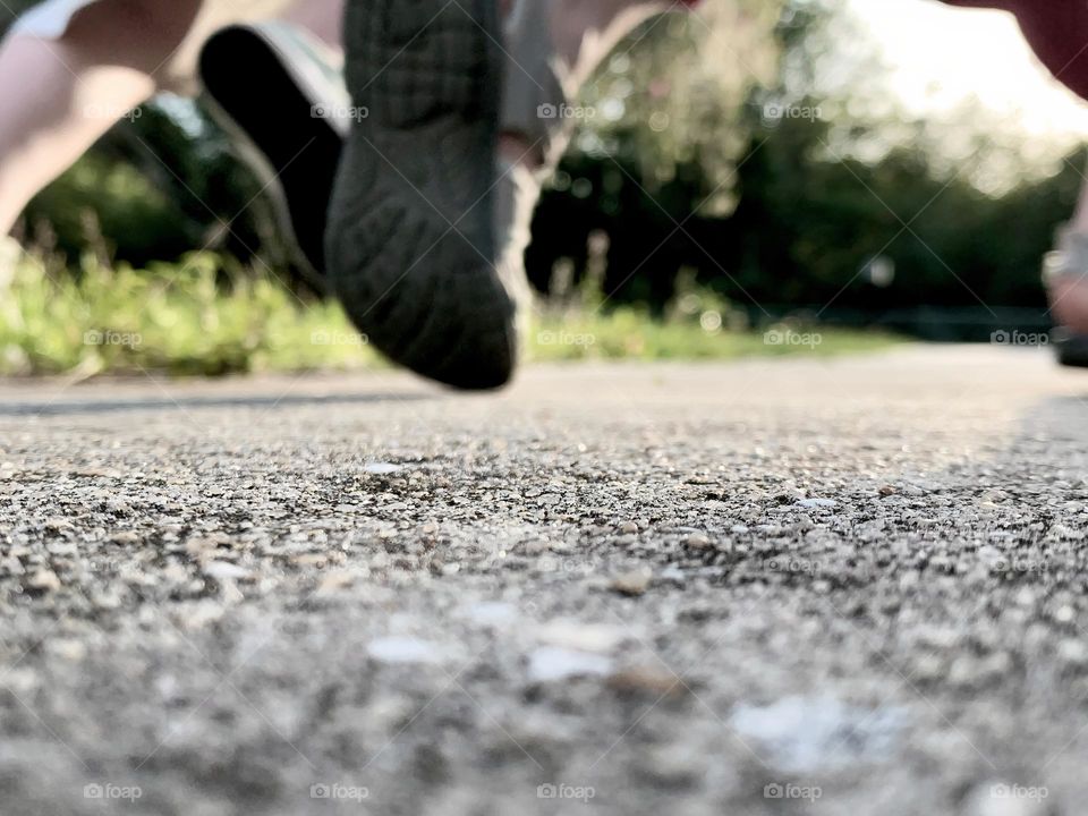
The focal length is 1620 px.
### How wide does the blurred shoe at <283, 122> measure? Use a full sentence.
Width-wise, the blurred shoe at <283, 122> comes in at 10 cm.

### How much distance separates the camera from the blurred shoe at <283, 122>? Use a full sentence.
The blurred shoe at <283, 122> sits 138 cm from the camera.

